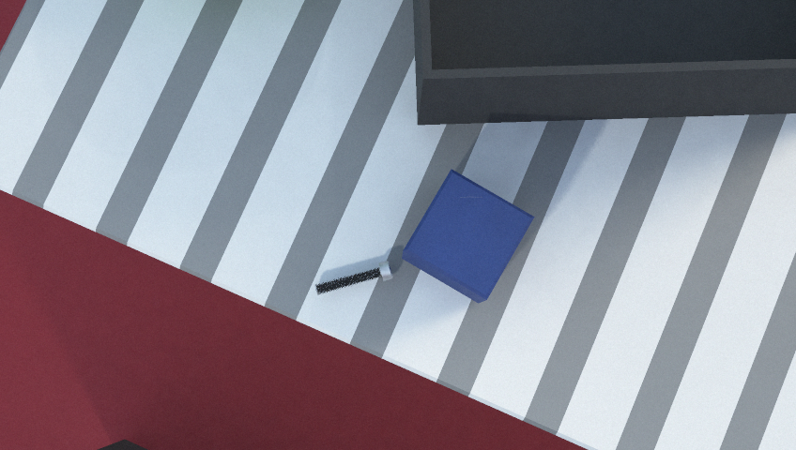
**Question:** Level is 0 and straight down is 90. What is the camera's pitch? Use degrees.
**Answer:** 83°

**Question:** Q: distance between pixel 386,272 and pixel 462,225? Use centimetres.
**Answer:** 5 cm

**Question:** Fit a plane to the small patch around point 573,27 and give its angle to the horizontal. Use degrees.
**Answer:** 0°

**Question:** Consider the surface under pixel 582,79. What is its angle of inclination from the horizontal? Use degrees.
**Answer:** 90°

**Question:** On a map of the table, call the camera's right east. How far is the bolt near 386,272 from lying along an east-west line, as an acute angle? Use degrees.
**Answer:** 16°

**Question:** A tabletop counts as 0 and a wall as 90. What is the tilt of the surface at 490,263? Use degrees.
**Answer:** 0°

